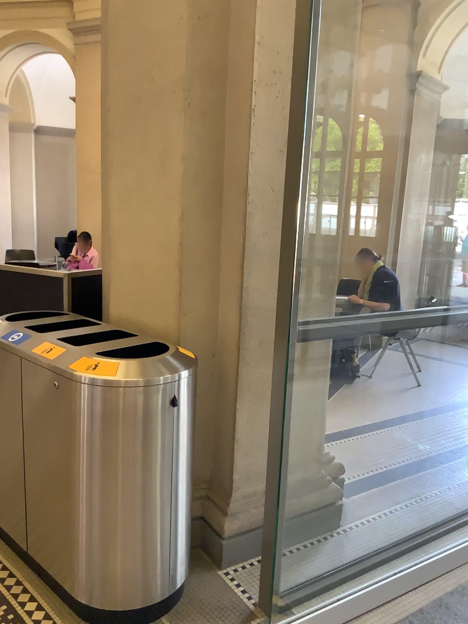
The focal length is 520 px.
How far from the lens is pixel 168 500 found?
192cm

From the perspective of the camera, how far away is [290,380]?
75.4 inches

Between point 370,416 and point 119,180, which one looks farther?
point 370,416

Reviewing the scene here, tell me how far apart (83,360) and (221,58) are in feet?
4.43

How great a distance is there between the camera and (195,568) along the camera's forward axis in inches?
90.1

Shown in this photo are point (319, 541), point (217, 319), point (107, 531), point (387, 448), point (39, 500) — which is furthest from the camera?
point (387, 448)

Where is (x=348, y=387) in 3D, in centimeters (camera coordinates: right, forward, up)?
(105, 482, -72)

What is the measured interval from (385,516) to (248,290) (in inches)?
58.7

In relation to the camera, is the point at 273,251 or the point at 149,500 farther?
the point at 273,251

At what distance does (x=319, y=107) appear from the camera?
7.41 ft

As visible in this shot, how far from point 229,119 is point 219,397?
122 cm

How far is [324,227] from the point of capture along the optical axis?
238 centimetres

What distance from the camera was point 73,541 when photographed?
1910 mm

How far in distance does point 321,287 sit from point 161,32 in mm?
1311

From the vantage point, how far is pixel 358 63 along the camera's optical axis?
7.61 feet

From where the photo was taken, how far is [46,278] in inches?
114

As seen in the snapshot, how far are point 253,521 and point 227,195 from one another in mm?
1463

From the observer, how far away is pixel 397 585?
217 cm

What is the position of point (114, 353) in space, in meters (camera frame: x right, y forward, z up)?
(-0.46, 1.97, -0.16)

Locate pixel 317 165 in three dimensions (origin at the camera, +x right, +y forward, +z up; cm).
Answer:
(36, 231, 64)

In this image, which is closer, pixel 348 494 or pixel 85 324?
pixel 85 324

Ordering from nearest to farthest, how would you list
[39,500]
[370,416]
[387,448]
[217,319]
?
[39,500] < [217,319] < [387,448] < [370,416]

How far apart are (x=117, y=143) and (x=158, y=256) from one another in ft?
1.90
